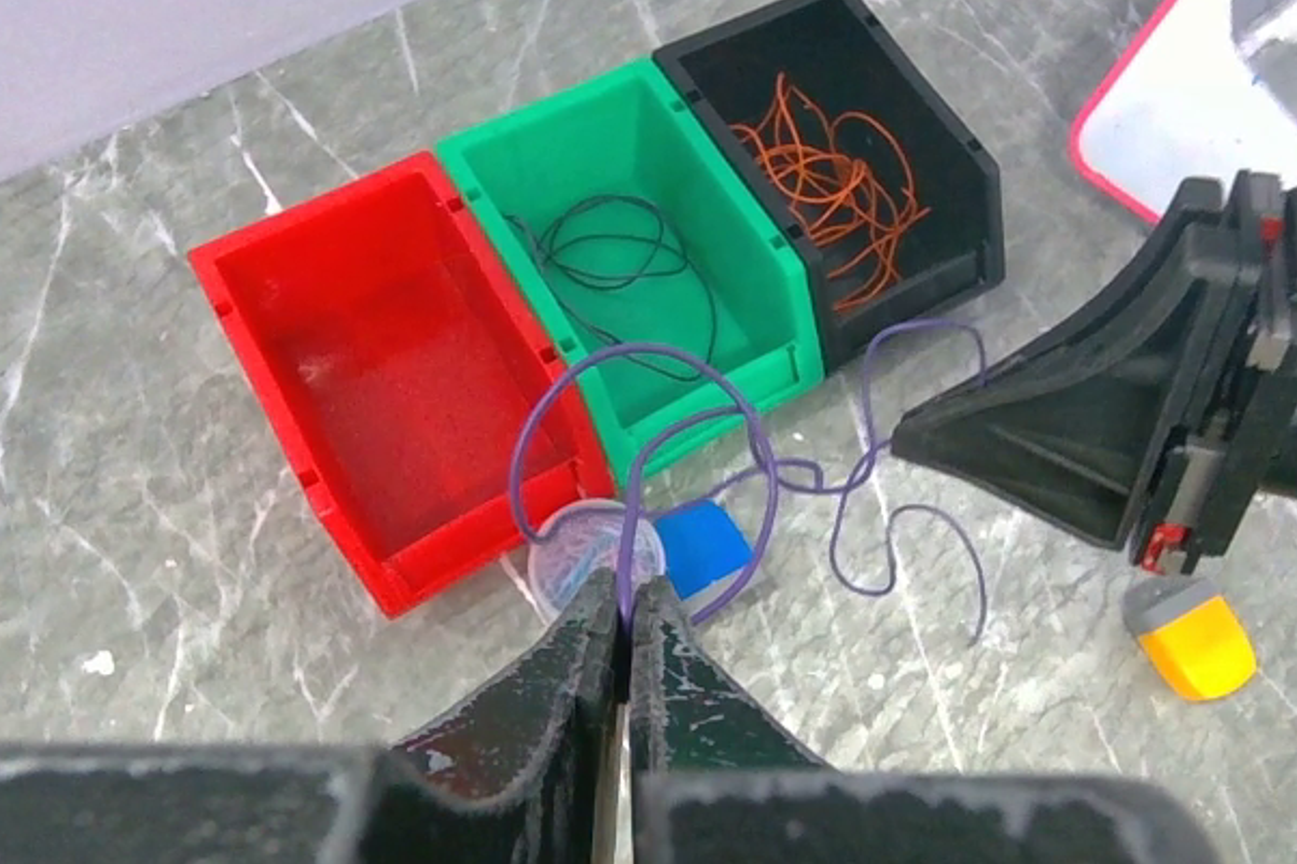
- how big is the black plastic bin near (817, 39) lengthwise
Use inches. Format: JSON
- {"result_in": 7.1}
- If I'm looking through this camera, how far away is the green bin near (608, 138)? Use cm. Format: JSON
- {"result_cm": 49.1}
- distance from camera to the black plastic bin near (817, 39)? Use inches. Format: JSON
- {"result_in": 19.9}
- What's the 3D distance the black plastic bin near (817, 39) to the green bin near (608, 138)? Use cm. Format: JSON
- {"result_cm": 12.9}
